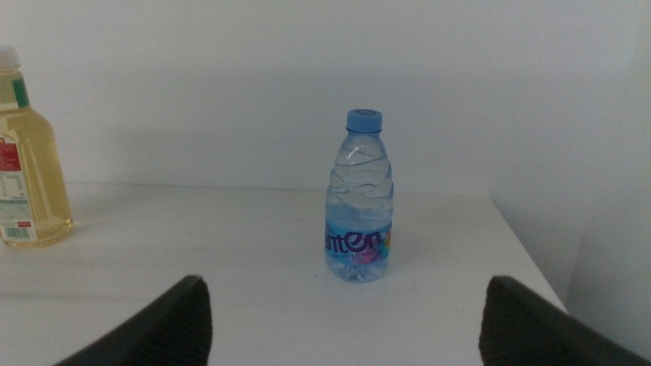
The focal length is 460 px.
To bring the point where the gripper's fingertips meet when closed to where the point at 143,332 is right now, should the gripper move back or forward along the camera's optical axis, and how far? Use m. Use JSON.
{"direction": "back", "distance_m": 0.033}

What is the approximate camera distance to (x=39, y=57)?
2.033 ft

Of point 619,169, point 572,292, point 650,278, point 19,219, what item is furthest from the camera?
point 572,292

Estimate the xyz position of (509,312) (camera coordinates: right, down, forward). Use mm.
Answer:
(41, 29, 103)

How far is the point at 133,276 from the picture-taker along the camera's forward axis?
0.460 meters

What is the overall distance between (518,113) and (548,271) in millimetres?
266

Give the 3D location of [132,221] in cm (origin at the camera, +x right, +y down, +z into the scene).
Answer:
(-23.9, 4.8, 57.3)

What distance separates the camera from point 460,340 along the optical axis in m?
0.390

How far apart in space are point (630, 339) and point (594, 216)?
17.2cm

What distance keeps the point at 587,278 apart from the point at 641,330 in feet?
0.419

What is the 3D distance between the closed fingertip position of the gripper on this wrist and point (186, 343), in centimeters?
4.1

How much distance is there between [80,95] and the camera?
2.098 feet

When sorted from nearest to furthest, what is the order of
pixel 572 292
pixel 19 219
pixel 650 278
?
pixel 19 219 < pixel 650 278 < pixel 572 292

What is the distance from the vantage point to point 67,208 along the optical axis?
0.533 m

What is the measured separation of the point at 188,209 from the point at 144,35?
0.772 ft

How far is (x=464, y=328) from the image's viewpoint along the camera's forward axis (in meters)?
0.402

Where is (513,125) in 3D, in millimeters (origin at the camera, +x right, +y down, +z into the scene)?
(257, -78, 634)

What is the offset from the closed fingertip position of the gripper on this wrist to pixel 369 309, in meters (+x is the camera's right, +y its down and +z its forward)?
(0.034, 0.086, 0.305)

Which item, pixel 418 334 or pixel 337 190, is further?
pixel 337 190

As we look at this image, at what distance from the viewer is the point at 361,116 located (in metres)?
0.415

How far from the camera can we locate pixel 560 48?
59.1cm

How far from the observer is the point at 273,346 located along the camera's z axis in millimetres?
374

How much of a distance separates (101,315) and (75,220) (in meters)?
0.218

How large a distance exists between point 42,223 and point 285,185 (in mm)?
308

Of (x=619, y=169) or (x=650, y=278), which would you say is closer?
(x=650, y=278)

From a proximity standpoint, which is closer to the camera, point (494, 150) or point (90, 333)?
point (90, 333)

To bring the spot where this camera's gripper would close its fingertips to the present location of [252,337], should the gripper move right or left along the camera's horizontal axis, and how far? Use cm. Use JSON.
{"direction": "left", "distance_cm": 6.7}
